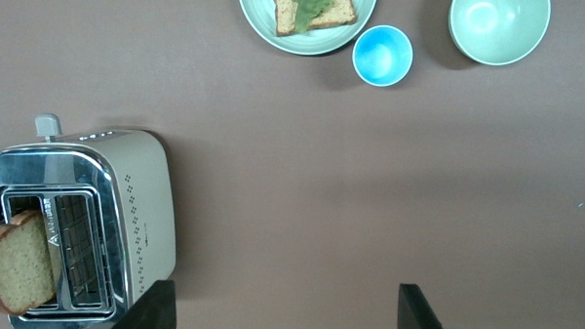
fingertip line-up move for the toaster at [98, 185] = Left: 9.0 in and up: 0.5 in.
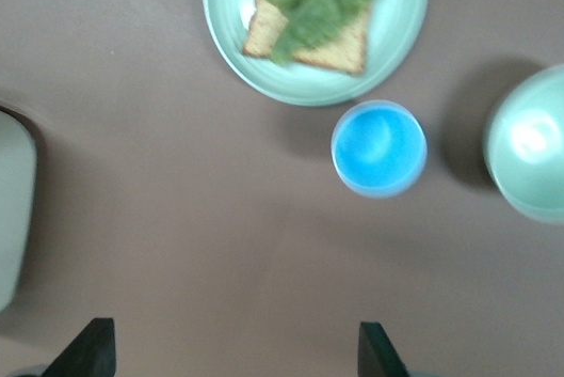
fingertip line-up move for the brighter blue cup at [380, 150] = Right: 5.1 in and up: 3.0 in.
